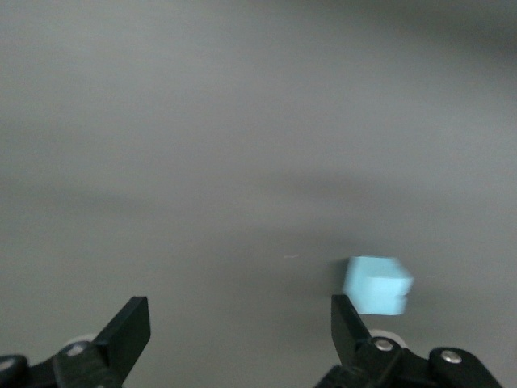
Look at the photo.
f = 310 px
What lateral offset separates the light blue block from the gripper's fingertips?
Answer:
6.9 inches right
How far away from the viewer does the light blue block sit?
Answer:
Around 17.5 inches
